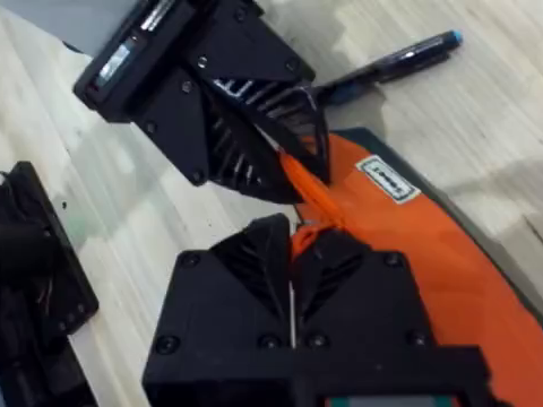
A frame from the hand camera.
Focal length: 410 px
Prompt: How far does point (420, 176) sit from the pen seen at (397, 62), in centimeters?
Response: 7.8 cm or so.

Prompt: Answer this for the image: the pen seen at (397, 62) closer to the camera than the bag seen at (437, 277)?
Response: No

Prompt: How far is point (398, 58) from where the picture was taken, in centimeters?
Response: The camera is 27.1 cm from point (398, 58).

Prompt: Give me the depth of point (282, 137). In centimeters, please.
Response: Point (282, 137) sits about 21.7 cm away.

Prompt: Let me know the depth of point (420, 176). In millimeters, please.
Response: It's about 276 mm away.

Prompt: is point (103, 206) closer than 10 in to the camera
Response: No

